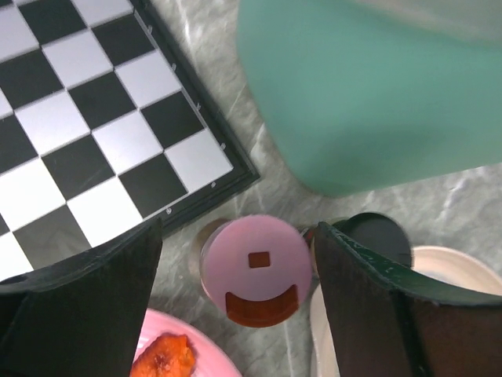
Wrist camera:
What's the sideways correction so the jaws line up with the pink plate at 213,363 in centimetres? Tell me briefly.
About 1.8 cm to the left.
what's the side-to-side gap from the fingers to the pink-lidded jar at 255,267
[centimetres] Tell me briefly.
Best guess: 0.8 cm to the right.
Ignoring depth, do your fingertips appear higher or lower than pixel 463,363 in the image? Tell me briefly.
In the image, the fingertips appear higher than pixel 463,363.
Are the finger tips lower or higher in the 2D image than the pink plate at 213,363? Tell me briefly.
The finger tips are higher in the 2D image.
